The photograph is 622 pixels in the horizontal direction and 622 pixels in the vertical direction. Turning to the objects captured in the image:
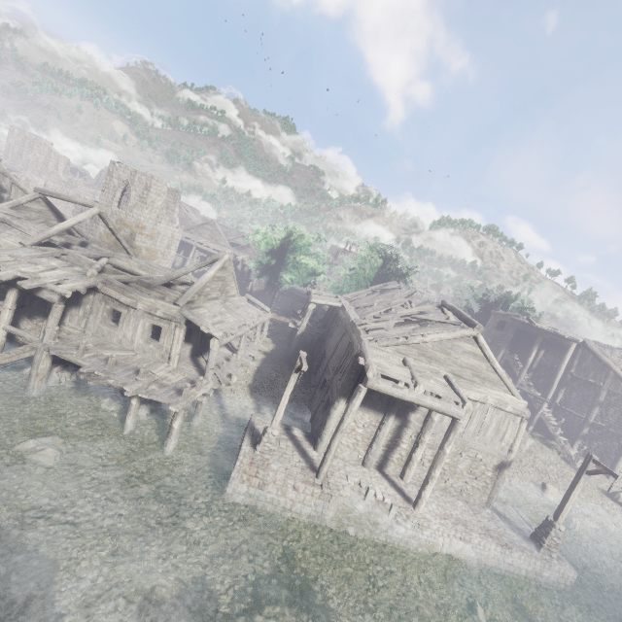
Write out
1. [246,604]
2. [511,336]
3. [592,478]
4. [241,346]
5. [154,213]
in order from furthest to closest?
[154,213] > [511,336] > [592,478] > [241,346] > [246,604]

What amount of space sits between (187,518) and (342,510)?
21.3 feet

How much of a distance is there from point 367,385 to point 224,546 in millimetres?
7562

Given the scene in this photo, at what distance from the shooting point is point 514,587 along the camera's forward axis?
1299 cm

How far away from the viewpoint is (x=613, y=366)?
81.6 ft

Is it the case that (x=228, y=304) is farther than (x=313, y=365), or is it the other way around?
(x=313, y=365)

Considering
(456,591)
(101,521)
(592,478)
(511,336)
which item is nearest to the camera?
(101,521)

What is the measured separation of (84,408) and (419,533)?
16006 mm

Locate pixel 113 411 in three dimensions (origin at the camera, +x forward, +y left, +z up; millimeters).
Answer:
(14992, 9534, -4849)

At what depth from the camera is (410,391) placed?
42.5ft

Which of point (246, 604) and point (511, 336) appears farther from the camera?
point (511, 336)

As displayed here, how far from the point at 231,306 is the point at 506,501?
819 inches

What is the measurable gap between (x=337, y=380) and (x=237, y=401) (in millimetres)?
6664

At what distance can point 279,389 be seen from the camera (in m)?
21.8

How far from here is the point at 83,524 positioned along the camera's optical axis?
975cm

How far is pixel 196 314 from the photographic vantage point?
16.5 metres

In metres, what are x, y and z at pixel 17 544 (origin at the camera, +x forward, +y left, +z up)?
(8.56, 8.09, -6.44)

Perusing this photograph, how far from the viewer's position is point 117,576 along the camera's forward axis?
8.69 metres

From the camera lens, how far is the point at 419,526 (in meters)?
13.2

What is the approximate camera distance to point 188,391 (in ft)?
44.6

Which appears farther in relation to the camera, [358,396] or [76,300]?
[76,300]

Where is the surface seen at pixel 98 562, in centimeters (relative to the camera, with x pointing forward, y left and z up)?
(889, 607, -718)

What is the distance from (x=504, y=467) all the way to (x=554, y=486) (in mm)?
9125
